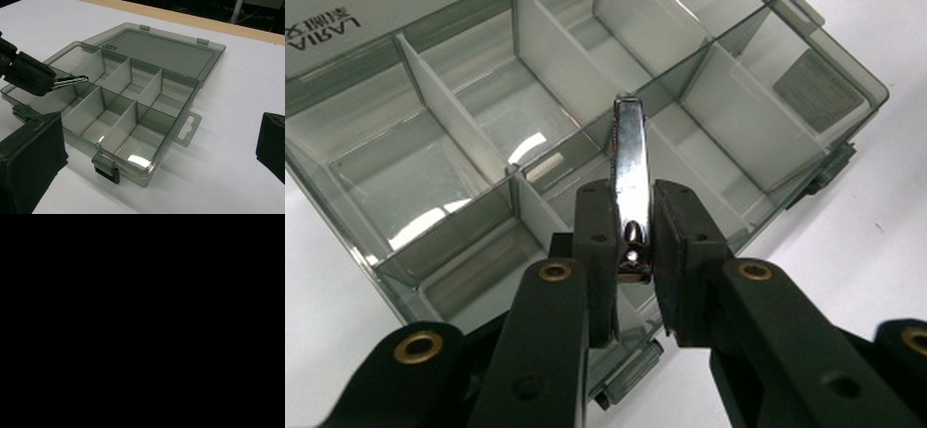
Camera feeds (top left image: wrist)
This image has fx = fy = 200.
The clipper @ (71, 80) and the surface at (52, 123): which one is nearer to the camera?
Should be the surface at (52, 123).

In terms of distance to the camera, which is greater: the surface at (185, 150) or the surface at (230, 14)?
The surface at (230, 14) sits farther back.

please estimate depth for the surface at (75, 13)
It's roughly 46.8 cm from the lens.

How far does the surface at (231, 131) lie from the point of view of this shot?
The depth is 23.6 cm.

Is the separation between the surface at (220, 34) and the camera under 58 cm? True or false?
True

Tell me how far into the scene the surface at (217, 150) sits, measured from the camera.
Its depth is about 21.9 cm.

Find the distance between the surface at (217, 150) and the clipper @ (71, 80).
About 17.6 cm apart.

